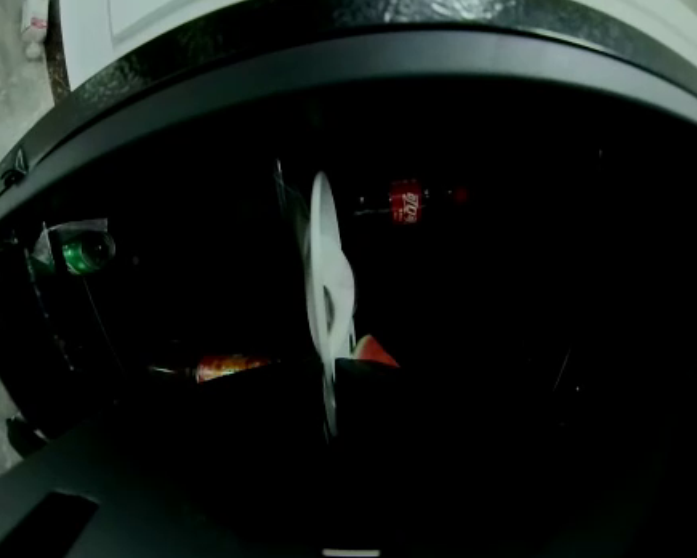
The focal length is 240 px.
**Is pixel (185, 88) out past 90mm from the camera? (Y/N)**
N

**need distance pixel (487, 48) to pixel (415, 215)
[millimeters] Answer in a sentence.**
distance from pixel (487, 48) to pixel (415, 215) is roughly 214mm

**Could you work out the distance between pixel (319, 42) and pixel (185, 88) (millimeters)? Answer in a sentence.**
The 3D distance between pixel (319, 42) and pixel (185, 88) comes to 39mm.

